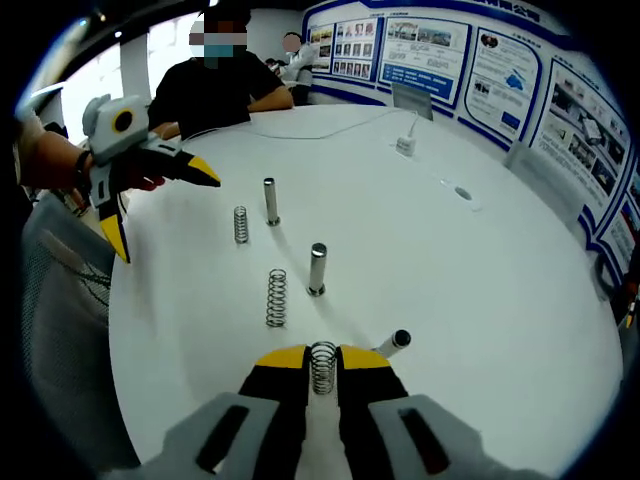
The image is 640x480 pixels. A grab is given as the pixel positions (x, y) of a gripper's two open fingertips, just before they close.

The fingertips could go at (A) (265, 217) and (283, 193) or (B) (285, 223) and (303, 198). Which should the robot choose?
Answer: A

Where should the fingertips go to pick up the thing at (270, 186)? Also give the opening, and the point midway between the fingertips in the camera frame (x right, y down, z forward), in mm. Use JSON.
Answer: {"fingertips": [[257, 205], [286, 201]], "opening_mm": 32, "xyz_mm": [-58, -48, 226]}

